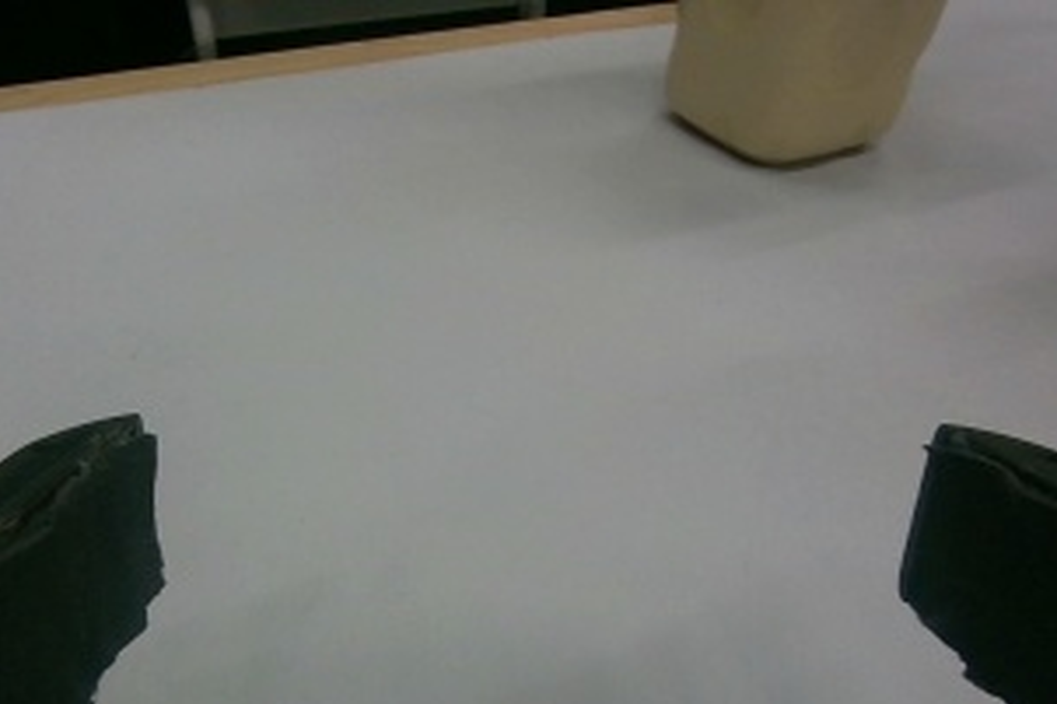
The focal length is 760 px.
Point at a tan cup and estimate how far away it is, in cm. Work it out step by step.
Position in the image: (789, 68)
Endpoints: (670, 82), (908, 82)
Span in pixels = 908 - 670 = 238 px
Physical span ~ 9.6 cm
Distance = focal length * physical span / span in pixels = 760 * 9.6 / 238 = 30.7 cm
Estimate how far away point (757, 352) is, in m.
0.231
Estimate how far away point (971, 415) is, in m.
0.213
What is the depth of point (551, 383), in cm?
22.0
